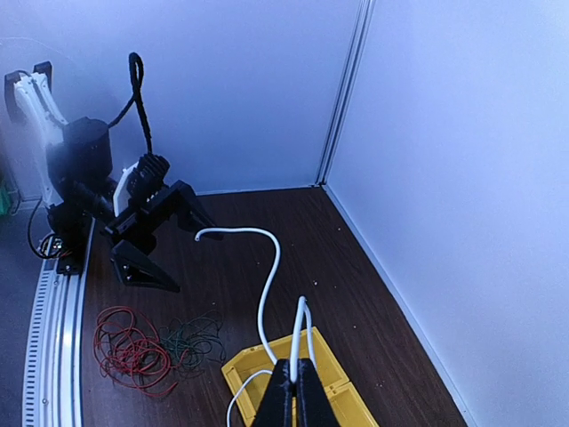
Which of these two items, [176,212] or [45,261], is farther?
[45,261]

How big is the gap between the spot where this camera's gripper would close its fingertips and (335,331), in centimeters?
55.1

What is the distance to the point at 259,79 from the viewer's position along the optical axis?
0.75 meters

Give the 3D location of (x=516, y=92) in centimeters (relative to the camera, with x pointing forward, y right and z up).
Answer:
(37.6, 37.9, 19.9)

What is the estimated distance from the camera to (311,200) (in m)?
0.93

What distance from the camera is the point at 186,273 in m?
0.64

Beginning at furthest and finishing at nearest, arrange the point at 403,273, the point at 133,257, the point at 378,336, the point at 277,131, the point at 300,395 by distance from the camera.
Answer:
the point at 277,131 → the point at 403,273 → the point at 378,336 → the point at 133,257 → the point at 300,395

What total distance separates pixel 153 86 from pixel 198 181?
0.33 metres

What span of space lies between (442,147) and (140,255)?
0.57 m

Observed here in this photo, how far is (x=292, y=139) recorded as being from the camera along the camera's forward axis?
35.97 inches

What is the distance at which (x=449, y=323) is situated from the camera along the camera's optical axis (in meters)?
0.56

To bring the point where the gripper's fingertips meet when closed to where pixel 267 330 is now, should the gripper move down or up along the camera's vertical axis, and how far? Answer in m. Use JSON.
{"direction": "down", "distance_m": 0.183}

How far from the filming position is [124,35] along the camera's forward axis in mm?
546

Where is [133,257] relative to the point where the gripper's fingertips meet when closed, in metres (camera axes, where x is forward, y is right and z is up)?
(0.182, -0.157, 0.009)

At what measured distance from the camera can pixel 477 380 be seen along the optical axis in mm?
466

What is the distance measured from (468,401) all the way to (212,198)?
84.1 centimetres

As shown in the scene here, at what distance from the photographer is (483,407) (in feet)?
1.44

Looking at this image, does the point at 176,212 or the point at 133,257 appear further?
the point at 176,212

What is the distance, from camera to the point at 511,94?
38.5 cm

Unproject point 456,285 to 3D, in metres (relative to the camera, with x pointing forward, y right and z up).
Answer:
(0.539, 0.342, -0.149)

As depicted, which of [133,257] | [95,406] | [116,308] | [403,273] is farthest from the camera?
[403,273]

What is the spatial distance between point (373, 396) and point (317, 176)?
737 mm

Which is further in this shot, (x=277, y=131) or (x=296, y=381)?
(x=277, y=131)

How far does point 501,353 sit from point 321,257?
48.2 cm

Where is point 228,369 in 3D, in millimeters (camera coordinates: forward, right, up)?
(456, -101, -266)

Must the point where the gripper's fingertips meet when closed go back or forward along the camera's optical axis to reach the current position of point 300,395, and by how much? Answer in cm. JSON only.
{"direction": "back", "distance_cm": 2.2}

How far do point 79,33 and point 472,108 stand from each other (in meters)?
0.85
